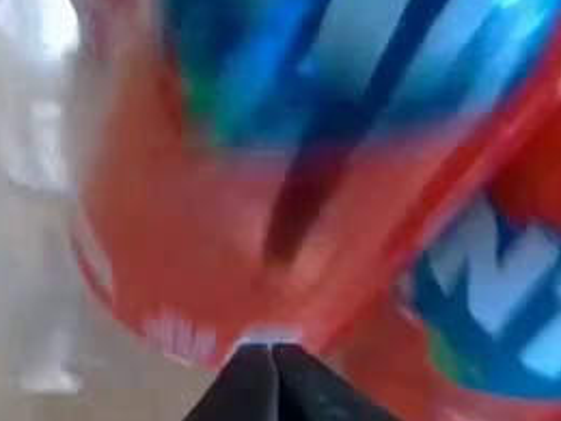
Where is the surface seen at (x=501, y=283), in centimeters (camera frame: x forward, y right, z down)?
(15.1, 4.6, 1.6)

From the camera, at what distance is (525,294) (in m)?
0.15

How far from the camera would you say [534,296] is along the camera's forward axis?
0.15m

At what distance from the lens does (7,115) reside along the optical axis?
0.26m

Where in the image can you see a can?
[391, 109]

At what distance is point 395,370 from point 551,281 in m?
0.06

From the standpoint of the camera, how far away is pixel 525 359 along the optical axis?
15.6 cm

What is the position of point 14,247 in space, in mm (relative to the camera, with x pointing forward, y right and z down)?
(225, -88, 12)

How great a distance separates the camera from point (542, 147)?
0.14 metres

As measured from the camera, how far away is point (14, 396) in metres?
0.20

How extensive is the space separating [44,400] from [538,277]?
0.455 feet

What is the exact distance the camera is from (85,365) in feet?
0.69

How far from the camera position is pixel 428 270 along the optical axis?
16.6 cm
